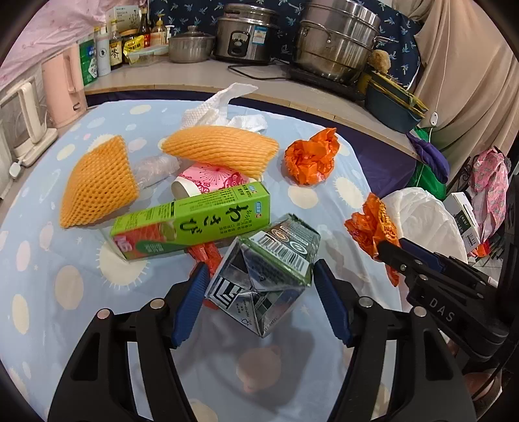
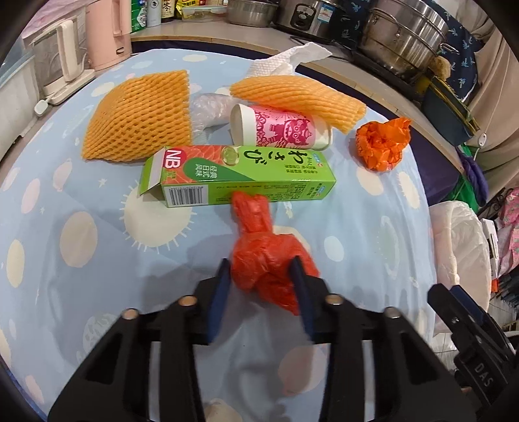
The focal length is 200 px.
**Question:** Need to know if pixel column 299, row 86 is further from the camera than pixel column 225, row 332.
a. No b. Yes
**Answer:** b. Yes

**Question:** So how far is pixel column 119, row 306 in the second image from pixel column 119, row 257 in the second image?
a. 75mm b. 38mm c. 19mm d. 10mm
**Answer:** b. 38mm

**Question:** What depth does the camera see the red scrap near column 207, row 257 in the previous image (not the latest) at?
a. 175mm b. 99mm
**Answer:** a. 175mm

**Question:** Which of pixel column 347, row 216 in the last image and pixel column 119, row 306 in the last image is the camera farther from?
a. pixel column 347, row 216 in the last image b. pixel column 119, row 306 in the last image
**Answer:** a. pixel column 347, row 216 in the last image

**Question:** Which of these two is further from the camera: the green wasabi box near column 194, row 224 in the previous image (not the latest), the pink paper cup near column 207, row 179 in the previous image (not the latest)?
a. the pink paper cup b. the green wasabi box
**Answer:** a. the pink paper cup

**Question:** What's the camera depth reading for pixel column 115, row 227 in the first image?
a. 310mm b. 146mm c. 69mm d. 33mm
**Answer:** b. 146mm

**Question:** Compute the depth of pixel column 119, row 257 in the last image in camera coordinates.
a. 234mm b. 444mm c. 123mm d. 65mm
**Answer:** c. 123mm

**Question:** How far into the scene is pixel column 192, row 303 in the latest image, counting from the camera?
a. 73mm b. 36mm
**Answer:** a. 73mm

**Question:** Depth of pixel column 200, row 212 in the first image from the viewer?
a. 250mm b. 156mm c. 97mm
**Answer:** b. 156mm

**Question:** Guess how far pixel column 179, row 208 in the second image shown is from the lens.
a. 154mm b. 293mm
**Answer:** a. 154mm

